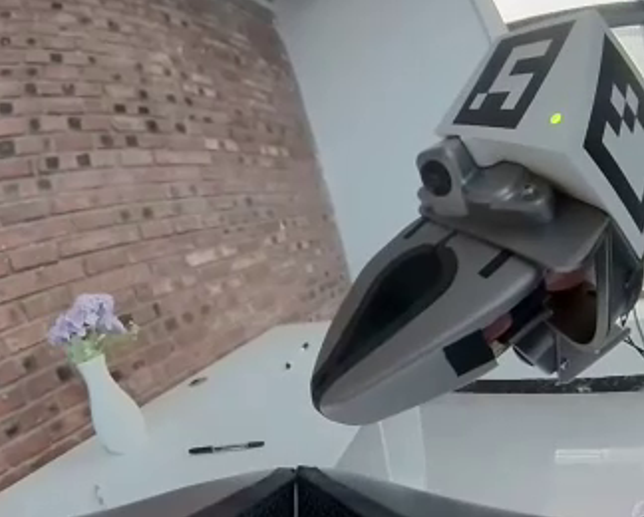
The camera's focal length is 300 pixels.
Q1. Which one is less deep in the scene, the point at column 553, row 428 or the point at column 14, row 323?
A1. the point at column 14, row 323

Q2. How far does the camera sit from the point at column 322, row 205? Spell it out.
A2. one thousand seven hundred seventy millimetres

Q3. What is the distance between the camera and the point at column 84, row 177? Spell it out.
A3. seven hundred twelve millimetres

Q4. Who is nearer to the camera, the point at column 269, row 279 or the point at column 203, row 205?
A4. the point at column 203, row 205

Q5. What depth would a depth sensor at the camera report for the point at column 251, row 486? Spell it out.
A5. eighty millimetres

